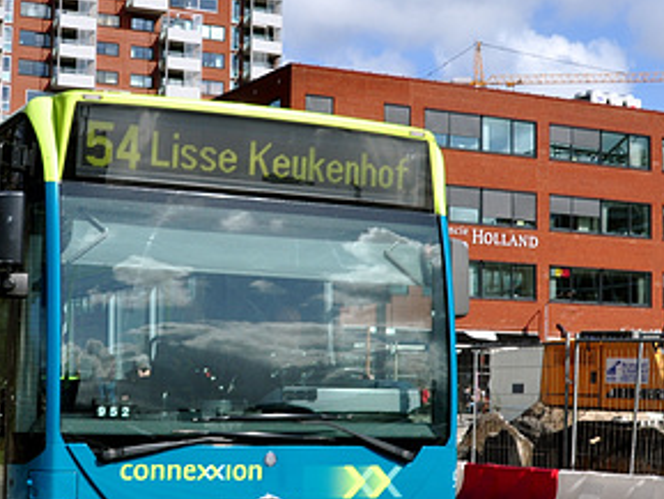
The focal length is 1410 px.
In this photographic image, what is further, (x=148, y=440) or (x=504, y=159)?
(x=504, y=159)

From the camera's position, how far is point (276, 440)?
314 inches

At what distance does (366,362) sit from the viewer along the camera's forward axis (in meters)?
8.31

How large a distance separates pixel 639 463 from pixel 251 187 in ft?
42.5

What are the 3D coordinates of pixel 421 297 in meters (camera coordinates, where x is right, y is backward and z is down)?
(0.54, -8.64, 0.29)

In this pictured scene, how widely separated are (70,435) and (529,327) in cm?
5321

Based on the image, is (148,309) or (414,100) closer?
(148,309)

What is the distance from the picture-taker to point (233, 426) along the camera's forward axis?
7.87 meters

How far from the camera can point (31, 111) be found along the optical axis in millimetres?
8167

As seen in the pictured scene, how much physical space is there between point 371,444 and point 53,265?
212cm

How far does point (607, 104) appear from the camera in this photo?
64.6 metres

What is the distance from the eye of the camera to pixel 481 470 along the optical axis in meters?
18.8

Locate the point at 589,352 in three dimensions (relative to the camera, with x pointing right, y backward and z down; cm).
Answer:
(387, -2153, 156)

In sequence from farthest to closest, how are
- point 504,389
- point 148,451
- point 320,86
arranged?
point 320,86
point 504,389
point 148,451

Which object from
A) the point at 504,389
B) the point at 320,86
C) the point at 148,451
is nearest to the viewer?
the point at 148,451

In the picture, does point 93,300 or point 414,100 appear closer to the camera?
point 93,300

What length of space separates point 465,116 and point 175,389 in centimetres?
5237

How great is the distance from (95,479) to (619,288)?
57049 millimetres

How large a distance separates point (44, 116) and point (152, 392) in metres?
1.72

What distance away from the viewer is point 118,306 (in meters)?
7.72

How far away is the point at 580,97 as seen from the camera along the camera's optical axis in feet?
228

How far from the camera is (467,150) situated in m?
59.3

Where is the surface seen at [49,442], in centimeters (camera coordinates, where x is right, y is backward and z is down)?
(-152, -748, 104)
